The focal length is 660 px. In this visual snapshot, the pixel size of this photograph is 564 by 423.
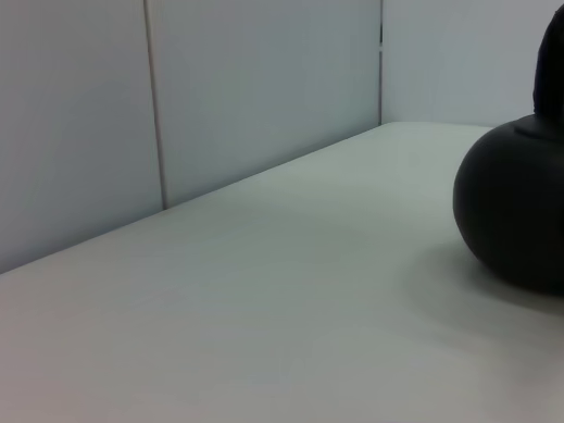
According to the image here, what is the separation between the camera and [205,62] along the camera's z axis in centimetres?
56.6

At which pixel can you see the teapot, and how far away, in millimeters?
(541, 213), 339 millimeters

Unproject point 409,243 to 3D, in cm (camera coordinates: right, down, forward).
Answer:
(8.7, 2.2, 45.8)

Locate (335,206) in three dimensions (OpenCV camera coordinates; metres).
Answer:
(0.044, -0.004, 0.543)

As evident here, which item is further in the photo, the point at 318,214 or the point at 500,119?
the point at 500,119

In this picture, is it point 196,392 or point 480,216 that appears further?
point 480,216

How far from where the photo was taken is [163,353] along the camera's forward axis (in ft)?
1.092

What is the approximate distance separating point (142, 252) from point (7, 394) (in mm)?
168

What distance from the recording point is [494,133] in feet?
1.253

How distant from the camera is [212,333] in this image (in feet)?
1.148

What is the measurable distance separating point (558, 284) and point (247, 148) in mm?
345

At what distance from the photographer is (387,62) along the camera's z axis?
0.841 meters

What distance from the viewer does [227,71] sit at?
1.944ft

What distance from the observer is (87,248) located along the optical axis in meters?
0.476

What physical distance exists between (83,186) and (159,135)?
0.084m

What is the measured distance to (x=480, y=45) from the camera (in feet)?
2.538

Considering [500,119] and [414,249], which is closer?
[414,249]

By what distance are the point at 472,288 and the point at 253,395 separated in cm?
15.7
